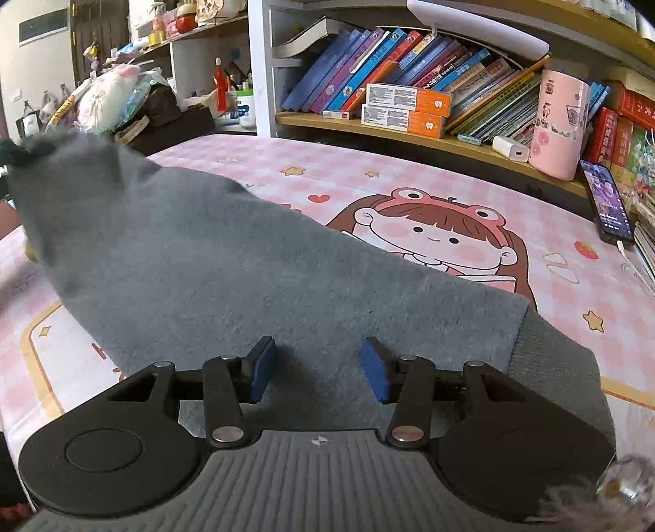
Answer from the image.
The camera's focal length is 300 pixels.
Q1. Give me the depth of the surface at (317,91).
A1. Around 0.562 m.

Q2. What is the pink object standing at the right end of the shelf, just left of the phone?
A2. It is a pink tumbler-style cup with a picture on its side.

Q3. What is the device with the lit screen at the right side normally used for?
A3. Making calls, messaging and using apps

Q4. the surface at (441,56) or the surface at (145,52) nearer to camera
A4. The surface at (441,56).

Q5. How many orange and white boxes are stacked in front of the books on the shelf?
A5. There are two orange and white boxes.

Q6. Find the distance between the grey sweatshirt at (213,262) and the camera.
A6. Around 0.170 m.

